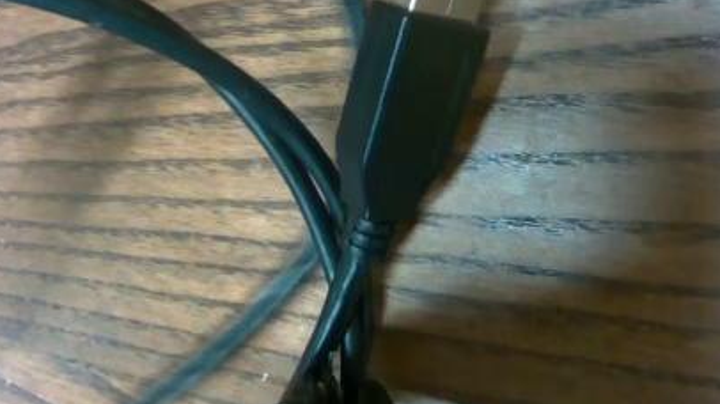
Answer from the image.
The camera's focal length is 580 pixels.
I'd like to know which is nearer the camera: the spot at (238,183) or the spot at (587,108).
The spot at (587,108).
Depth to the spot at (591,208), please.
Approx. 8.9 cm.
How far back from the lens is the spot at (536,392)?
Approx. 9.6 cm.
Is the spot at (211,123) further back in the scene than the spot at (369,59)? Return a boolean.
True
How far away from the viewer does the spot at (502,259) sit?
Approx. 9.6 cm.
